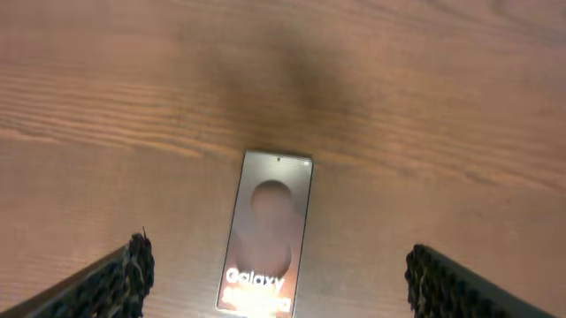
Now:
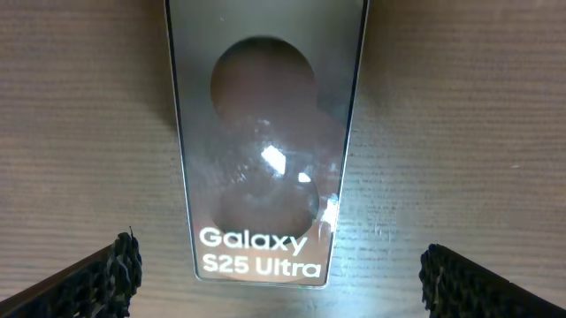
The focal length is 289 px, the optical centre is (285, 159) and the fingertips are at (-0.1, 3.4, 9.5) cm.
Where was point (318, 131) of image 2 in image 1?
[292, 220]
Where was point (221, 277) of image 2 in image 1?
[230, 307]
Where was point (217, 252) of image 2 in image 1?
[233, 286]
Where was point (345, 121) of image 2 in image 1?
[304, 215]
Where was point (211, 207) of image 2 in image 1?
[237, 255]
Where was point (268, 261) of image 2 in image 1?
[260, 296]
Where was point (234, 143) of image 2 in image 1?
[256, 224]
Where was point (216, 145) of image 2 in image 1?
[248, 222]
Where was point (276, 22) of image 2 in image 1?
[279, 174]
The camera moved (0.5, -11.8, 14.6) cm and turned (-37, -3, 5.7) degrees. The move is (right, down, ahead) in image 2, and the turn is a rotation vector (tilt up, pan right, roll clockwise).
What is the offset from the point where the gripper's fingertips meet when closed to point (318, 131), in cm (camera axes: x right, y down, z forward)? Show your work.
Same point in image 1: (292, 220)
Lens distortion: small
With the camera's turn undone = (292, 220) rotated by (37, 3, -5.7) degrees = (305, 22)
Parallax in y = 22 - 131 = -109 px
Pixels from centre = 22 - 159 = -137 px
Depth = (focal length · move down - pixels from centre · move ahead) / parallax = (289 · (-11.8) - (-137) · 14.6) / (-109) = (-3410.2 - (-2000.2)) / (-109) = -1410 / (-109) = 12.9 cm
Right of the camera = (x - centre x) · depth / focal length = (318 - 285) · 12.9 / 289 = 1.5 cm
Down from the camera = (y - centre y) · depth / focal length = (131 - 159) · 12.9 / 289 = -1.2 cm
Offset = (right, down, depth) - fingertips = (1.5, -1.2, 12.9) - (-0.1, 3.4, 9.5) = (1.6, -4.6, 3.4) cm
Between the fingers? no
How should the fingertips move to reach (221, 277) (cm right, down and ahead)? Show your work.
Same point in image 1: (230, 307)
Lens distortion: small
With the camera's turn undone = (230, 307) rotated by (37, 3, -5.7) degrees = (255, 112)
Parallax in y = 112 - 277 = -165 px
Pixels from centre = 112 - 159 = -47 px
Depth = (focal length · move down - pixels from centre · move ahead) / parallax = (289 · (-11.8) - (-47) · 14.6) / (-165) = (-3410.2 - (-686.2)) / (-165) = -2724 / (-165) = 16.5 cm
Right of the camera = (x - centre x) · depth / focal length = (221 - 285) · 16.5 / 289 = -3.7 cm
Down from the camera = (y - centre y) · depth / focal length = (277 - 159) · 16.5 / 289 = 6.7 cm
Offset = (right, down, depth) - fingertips = (-3.7, 6.7, 16.5) - (-0.1, 3.4, 9.5) = (-3.6, 3.3, 7.0) cm
Between the fingers? no
